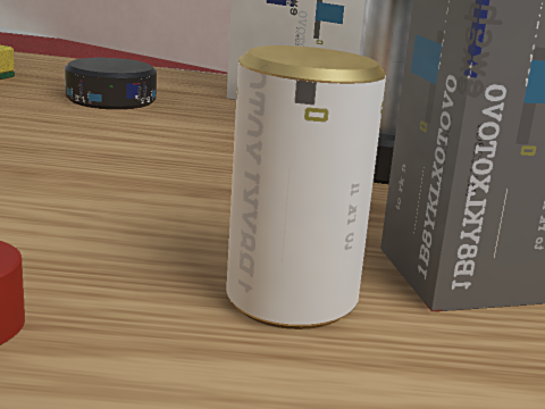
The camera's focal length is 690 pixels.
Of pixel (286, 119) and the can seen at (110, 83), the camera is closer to pixel (286, 119).
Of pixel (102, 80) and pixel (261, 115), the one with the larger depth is pixel (102, 80).
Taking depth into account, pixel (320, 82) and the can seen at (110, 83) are 0.423 metres apart.
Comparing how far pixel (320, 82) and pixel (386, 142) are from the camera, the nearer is pixel (320, 82).
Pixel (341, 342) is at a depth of 0.317 metres.
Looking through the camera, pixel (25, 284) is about 0.353 metres away.
